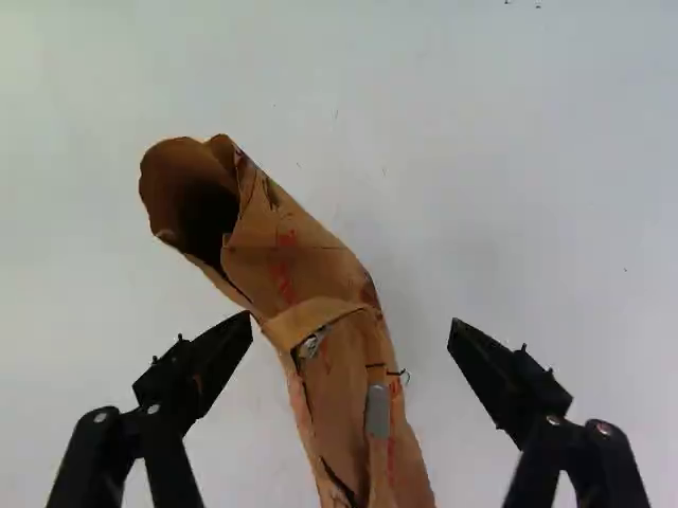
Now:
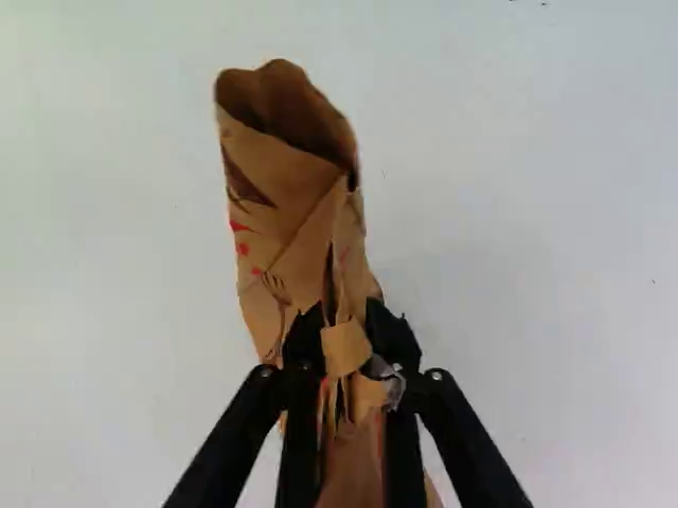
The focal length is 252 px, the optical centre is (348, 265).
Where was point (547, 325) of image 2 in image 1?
[528, 307]
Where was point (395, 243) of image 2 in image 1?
[395, 234]
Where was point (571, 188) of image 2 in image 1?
[557, 184]
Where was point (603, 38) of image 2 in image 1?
[596, 39]
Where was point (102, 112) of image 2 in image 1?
[126, 111]
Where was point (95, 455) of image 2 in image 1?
hidden
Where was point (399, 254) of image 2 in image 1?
[399, 244]
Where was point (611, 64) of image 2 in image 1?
[603, 64]
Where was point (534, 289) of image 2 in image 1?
[518, 275]
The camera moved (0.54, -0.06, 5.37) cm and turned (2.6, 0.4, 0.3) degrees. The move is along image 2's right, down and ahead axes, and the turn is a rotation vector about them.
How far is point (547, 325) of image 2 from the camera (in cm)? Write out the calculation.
Match in image 1: (528, 307)
Lens distortion: small
With the camera's turn undone = (528, 307) rotated by (-2.6, -0.4, -0.3) degrees = (527, 318)
Disparity in x = 527 - 547 = -20 px
Pixels from centre = 527 - 348 = 179 px
Depth = (focal length × move right - pixels from centre × move ahead) / disparity = (252 × 0.54 - 179 × 5.37) / (-20) = (136.08 - 961.23) / (-20) = -825.15 / (-20) = 41.3 cm
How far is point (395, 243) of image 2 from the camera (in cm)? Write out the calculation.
Match in image 1: (395, 234)
Lens distortion: small
With the camera's turn undone = (395, 234) rotated by (-2.6, -0.4, -0.3) degrees = (393, 245)
Disparity in x = 393 - 395 = -2 px, too small to triangulate
Depth by eye ≈ 43.1 cm
